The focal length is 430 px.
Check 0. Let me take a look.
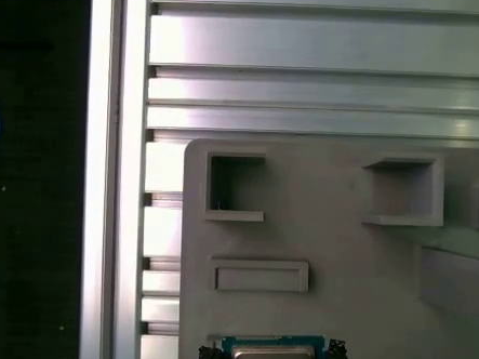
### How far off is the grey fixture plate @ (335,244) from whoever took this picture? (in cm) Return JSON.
{"result_cm": 25.7}

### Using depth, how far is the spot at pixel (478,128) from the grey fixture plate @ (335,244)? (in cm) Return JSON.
{"result_cm": 11.8}

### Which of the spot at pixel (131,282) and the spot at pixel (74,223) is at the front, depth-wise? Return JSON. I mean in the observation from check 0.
{"result": "spot at pixel (131,282)"}

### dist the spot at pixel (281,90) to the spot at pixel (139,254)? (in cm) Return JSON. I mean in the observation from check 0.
{"result_cm": 13.6}

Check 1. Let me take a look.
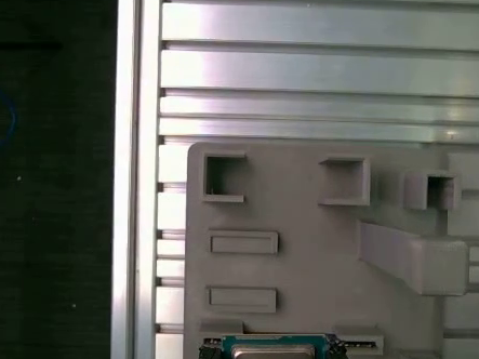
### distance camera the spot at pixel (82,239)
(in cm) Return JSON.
{"result_cm": 121.2}

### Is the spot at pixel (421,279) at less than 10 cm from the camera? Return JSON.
{"result": false}

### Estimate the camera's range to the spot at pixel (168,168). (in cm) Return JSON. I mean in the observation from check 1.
{"result_cm": 36.3}

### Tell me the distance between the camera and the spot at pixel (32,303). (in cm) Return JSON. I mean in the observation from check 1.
{"result_cm": 120.4}

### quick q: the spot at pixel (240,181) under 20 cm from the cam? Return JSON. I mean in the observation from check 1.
{"result": false}

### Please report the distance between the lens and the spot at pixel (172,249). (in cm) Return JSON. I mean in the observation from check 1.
{"result_cm": 36.1}

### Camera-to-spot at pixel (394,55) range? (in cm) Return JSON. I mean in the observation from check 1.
{"result_cm": 36.3}

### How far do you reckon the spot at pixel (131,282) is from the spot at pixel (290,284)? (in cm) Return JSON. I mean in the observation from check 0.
{"result_cm": 9.9}

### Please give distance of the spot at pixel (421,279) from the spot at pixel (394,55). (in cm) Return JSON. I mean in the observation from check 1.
{"result_cm": 22.0}

